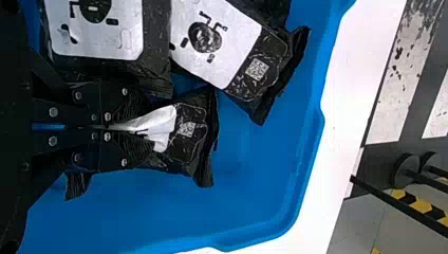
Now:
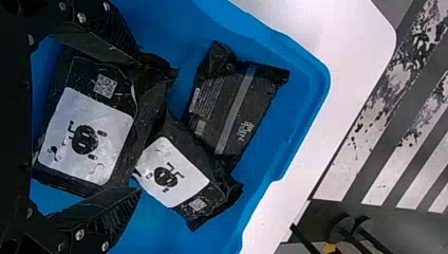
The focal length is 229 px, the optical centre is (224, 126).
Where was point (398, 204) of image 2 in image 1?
out of view
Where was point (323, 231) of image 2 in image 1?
[386, 177]
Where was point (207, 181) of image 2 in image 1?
[259, 27]
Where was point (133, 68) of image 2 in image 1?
out of view
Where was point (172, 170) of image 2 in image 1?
[210, 23]
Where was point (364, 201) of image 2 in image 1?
[424, 135]
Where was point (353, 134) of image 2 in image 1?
[394, 63]
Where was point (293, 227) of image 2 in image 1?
[352, 178]
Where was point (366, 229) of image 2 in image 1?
[434, 165]
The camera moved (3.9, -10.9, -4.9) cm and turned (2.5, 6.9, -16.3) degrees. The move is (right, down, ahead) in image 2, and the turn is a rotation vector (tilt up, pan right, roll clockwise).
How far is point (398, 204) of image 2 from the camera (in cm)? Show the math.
In image 1: out of view, so can't triangulate
Depth ≈ 254.1 cm
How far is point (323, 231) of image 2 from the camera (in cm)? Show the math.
In image 1: (386, 177)
Lens distortion: small
With the camera's turn undone = (386, 177) rotated by (-2.5, -6.9, 16.3) degrees = (330, 221)
Parallax in y = 221 − 231 = -10 px
Pixels from centre = 221 − 126 = 95 px
Depth = (focal length × move down − pixels from centre × move ahead) ÷ parallax = (229 × (-10.9) − 95 × (-4.9)) ÷ (-10) = (-2496.1 − (-465.5)) ÷ (-10) = -2030.6 ÷ (-10) = 203.1 cm
